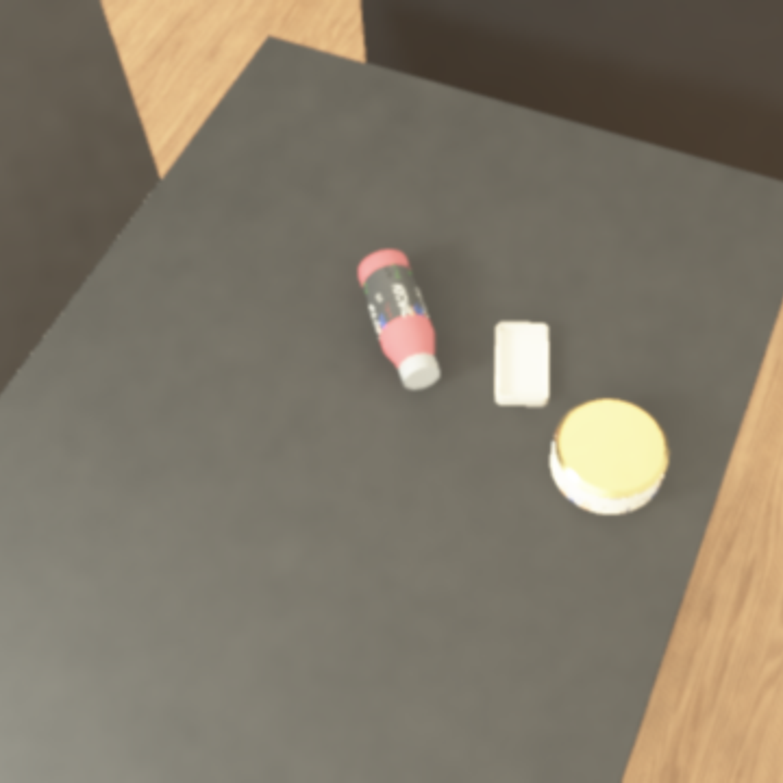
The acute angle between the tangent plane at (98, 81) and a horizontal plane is 90°.
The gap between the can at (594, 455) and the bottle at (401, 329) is 105 millimetres.
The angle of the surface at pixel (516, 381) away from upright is 90°.
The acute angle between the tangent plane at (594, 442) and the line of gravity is 90°.
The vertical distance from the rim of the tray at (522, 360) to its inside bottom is 8 millimetres.
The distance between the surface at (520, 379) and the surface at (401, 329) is 107 millimetres.
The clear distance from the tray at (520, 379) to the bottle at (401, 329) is 47 millimetres.
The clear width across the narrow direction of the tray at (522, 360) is 38 millimetres.
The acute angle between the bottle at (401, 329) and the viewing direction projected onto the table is 11°.
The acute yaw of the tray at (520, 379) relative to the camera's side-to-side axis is 86°.
